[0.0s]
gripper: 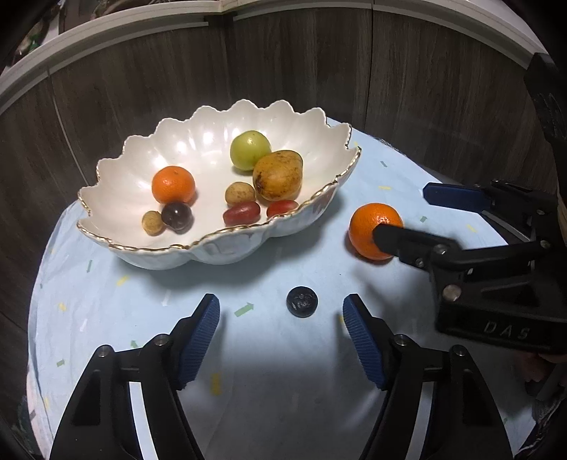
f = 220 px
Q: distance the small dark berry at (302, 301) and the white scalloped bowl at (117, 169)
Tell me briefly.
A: 25.2cm or so.
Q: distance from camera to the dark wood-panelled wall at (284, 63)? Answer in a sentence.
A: The dark wood-panelled wall at (284, 63) sits about 36.9cm away.
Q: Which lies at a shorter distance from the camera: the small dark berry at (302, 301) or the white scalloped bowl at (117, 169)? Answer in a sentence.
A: The small dark berry is the nearer one.
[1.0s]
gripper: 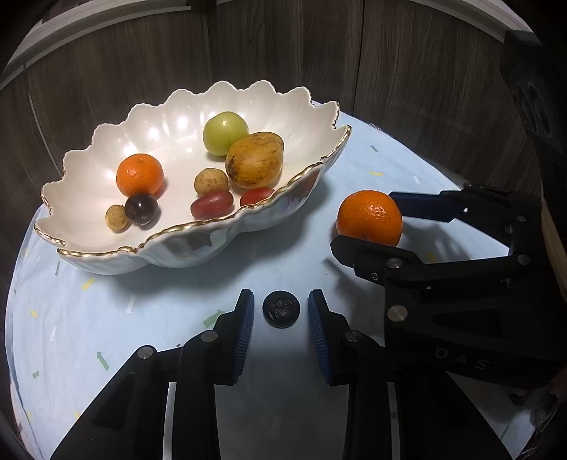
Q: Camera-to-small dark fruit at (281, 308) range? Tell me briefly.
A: About 11.4cm from the camera.
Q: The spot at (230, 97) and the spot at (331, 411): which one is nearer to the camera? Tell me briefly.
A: The spot at (331, 411).
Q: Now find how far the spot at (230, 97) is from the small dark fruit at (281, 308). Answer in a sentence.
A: They're about 26.7cm apart.
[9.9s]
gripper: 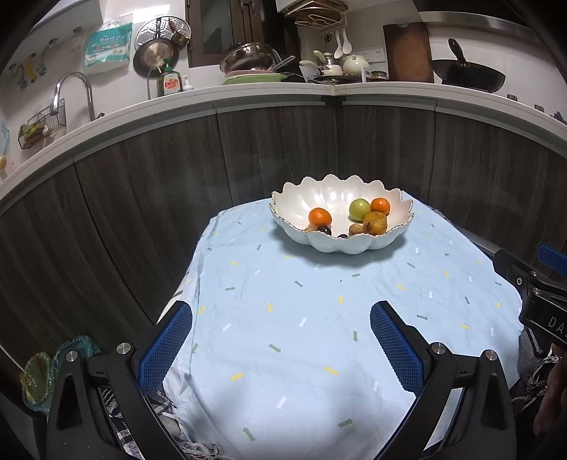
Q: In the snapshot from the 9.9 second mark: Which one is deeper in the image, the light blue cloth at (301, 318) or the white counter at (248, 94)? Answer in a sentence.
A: The white counter sits farther back.
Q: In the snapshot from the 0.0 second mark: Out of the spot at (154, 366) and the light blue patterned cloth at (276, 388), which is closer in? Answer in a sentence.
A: That would be the spot at (154, 366).
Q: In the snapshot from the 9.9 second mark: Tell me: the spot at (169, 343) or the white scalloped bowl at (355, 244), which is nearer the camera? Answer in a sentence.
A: The spot at (169, 343) is in front.
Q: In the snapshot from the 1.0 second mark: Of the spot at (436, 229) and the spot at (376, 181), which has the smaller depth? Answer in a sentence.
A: The spot at (436, 229) is the nearer one.
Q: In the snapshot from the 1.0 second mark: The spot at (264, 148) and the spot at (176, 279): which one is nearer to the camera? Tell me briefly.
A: Going with the spot at (176, 279).
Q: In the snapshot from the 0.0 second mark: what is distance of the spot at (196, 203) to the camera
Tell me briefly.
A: 21.3cm from the camera.
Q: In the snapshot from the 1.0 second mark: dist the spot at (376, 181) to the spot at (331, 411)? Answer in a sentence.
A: I get 19.8cm.
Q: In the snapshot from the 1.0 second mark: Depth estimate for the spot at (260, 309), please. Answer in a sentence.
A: Its depth is about 12.3cm.
